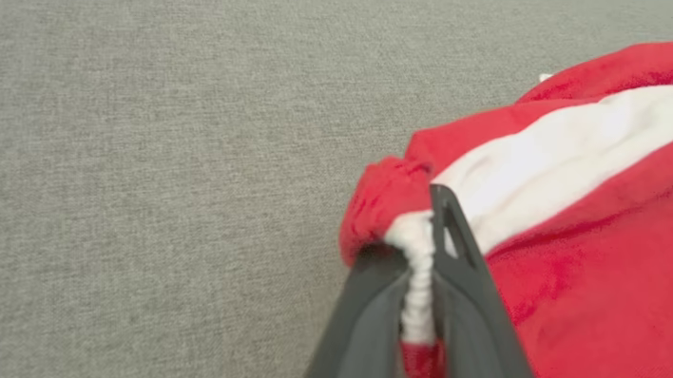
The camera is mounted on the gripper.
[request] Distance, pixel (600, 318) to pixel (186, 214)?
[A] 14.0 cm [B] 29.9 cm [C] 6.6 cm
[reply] A
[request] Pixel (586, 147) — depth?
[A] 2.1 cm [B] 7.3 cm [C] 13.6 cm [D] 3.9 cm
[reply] C
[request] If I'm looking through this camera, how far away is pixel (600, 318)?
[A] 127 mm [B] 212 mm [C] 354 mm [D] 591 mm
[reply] A
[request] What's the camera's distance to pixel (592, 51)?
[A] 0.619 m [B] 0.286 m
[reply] B
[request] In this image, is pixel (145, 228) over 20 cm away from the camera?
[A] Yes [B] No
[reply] B
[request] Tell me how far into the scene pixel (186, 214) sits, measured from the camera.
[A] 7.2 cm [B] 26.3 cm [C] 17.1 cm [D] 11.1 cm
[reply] C
